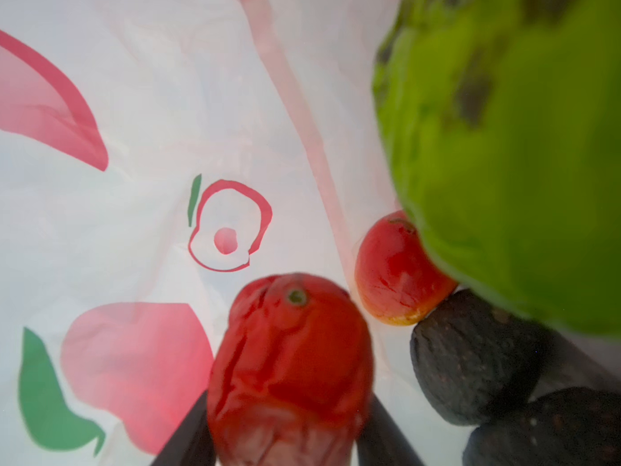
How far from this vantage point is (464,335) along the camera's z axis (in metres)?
0.14

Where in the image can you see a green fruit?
(576,153)

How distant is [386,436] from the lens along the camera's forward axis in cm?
7.3

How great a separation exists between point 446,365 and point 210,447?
0.11 meters

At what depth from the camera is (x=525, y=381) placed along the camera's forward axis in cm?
12.5

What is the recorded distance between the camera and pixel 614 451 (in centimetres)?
9.6

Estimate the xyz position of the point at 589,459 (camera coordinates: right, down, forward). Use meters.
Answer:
(0.085, 0.065, 0.099)

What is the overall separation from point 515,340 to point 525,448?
3.5 centimetres

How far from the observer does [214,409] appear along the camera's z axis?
0.07m

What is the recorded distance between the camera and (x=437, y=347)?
5.78 inches

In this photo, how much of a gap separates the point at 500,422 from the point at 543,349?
0.106ft

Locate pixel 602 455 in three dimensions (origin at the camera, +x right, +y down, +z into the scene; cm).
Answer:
(8.7, 6.3, 9.7)

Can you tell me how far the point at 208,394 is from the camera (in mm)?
71

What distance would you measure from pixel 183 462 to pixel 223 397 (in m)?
0.01

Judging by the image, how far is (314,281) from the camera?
80 millimetres

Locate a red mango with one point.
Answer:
(288, 352)
